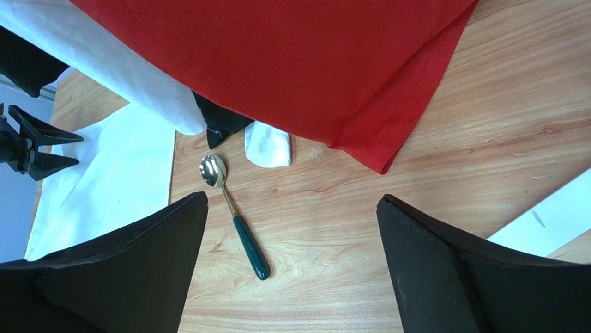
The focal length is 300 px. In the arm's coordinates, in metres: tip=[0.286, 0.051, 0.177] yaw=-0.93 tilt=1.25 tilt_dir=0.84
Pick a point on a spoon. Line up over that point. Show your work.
Spoon: pixel (238, 220)
Spot straight below the gripper: (380, 229)
Offset right in the image ≈ -0.168 m
Offset up in the image ≈ 0.018 m
Image right, in the arm's axes = (cos(yaw), sin(yaw)) = (cos(-0.93), sin(-0.93)) = (0.598, -0.802)
Image up, in the arm's axes = (-sin(yaw), cos(yaw)) = (0.802, 0.598)
Move = offset right × image right + offset up × image up = -0.168 × (0.598, -0.802) + 0.018 × (0.802, 0.598) = (-0.086, 0.146) m
Target = tip + move = (0.286, 0.051) + (-0.086, 0.146) = (0.200, 0.197) m
Length of the move = √((-0.086)² + 0.146²) = 0.169 m
Lined up to begin with (within 0.02 m)? 0.169 ≥ 0.02, so no
